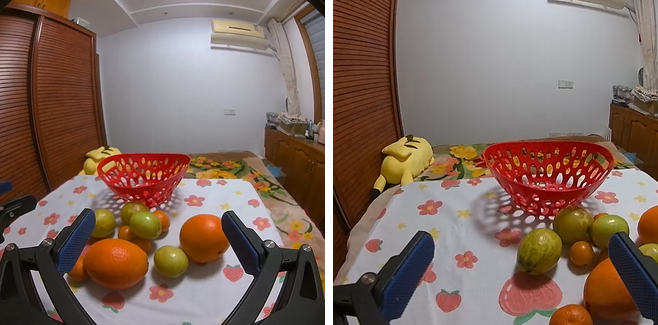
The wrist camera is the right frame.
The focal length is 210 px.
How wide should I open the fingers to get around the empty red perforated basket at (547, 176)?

0.179 m

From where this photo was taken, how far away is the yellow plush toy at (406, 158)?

0.924 m

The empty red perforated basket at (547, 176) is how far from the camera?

0.490 m

